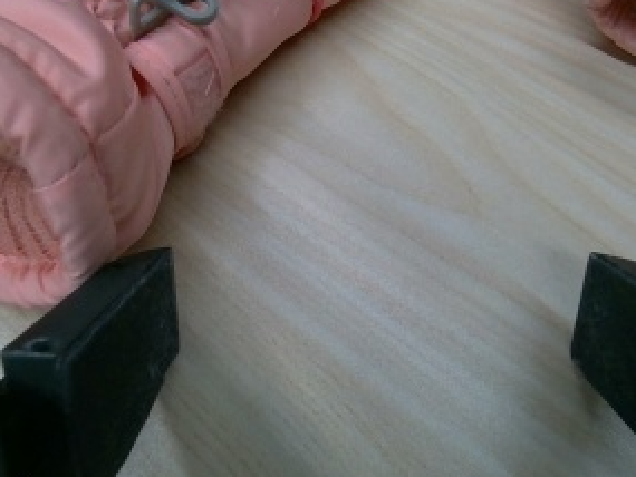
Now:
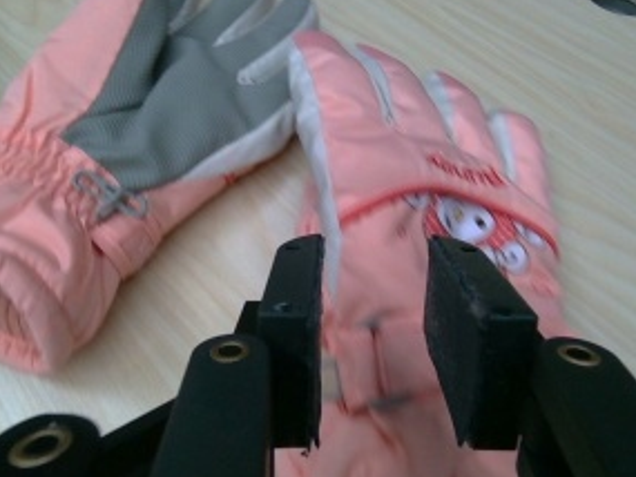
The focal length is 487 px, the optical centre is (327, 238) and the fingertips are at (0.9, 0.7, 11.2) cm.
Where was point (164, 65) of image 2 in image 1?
out of view
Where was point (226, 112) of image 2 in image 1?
out of view
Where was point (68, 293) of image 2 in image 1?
[102, 121]
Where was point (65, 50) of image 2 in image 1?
out of view
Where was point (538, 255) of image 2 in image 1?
out of view
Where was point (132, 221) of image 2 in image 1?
[192, 38]
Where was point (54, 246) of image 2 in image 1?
[67, 42]
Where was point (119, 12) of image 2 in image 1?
out of view
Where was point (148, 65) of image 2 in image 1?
out of view
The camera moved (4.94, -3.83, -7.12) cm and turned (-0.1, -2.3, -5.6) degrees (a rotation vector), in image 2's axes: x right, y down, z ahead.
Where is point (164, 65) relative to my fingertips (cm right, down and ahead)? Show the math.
Same point in image 1: out of view, so can't triangulate
Depth ≈ 21.0 cm
Right of the camera = (x - centre x) * depth / focal length = (164 - 327) * 21.0 / 487 = -7.0 cm
Down from the camera = (y - centre y) * depth / focal length = (65 - 238) * 21.0 / 487 = -7.5 cm
From the fingertips = (right, down, depth) - fingertips = (-7.0, -7.5, 21.0) - (0.9, 0.7, 11.2) = (-7.9, -8.2, 9.8) cm
Between the fingers? no
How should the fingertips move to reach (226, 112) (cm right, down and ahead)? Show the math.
Same point in image 1: out of view, so can't triangulate
Depth ≈ 20.1 cm
Right of the camera = (x - centre x) * depth / focal length = (226 - 327) * 20.1 / 487 = -4.2 cm
Down from the camera = (y - centre y) * depth / focal length = (112 - 238) * 20.1 / 487 = -5.2 cm
From the fingertips = (right, down, depth) - fingertips = (-4.2, -5.2, 20.1) - (0.9, 0.7, 11.2) = (-5.1, -5.9, 8.9) cm
Between the fingers? no
